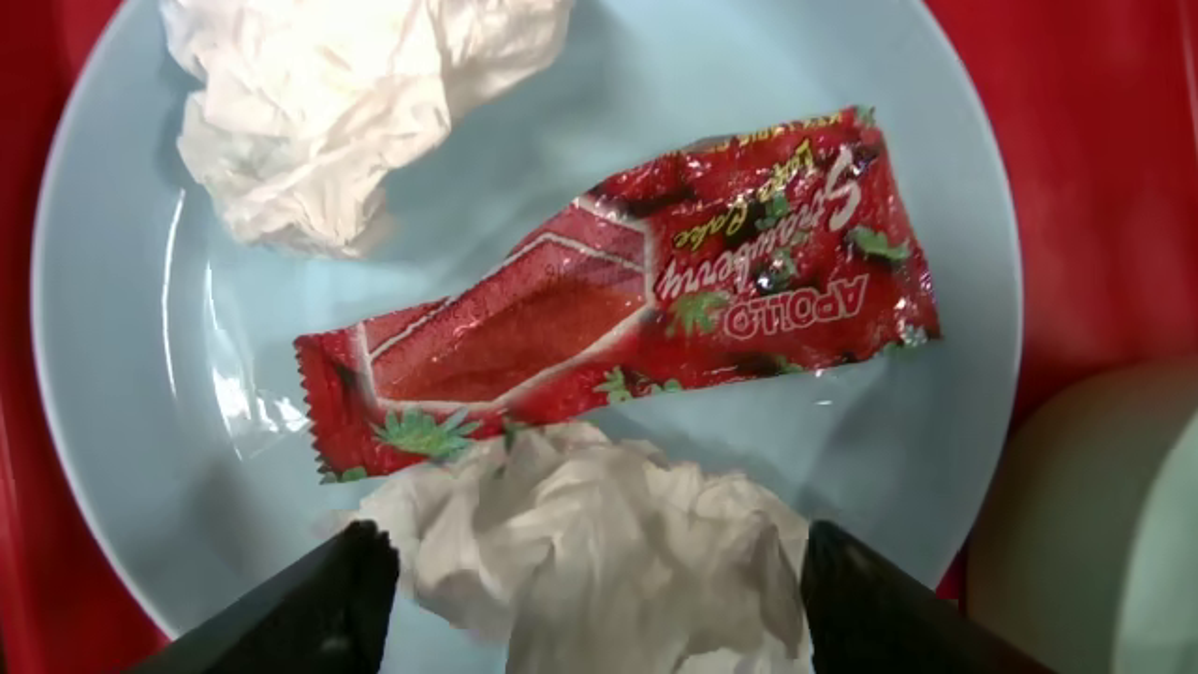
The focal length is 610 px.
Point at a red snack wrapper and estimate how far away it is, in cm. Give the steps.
Location: (618, 321)
Opposite edges: (298, 365), (908, 222)
Size in pixels = √((908 − 298)² + (365 − 222)²) = 627 px
Physical size ≈ 13.2 cm
Depth = focal length × physical size ÷ size in pixels = 610 × 13.2 ÷ 627 = 12.8 cm
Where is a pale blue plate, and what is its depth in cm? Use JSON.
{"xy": [130, 337], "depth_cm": 10.9}
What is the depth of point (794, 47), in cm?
13.6
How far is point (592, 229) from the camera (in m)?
0.120
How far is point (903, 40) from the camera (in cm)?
13.0
